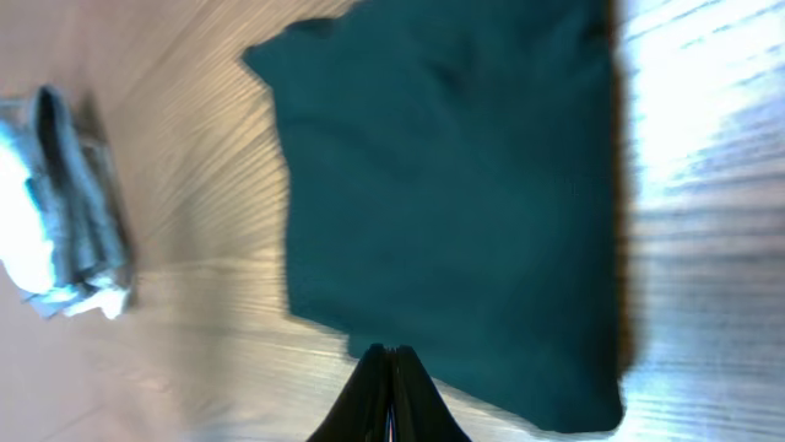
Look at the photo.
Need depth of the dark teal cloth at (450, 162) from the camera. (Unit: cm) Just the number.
19.8
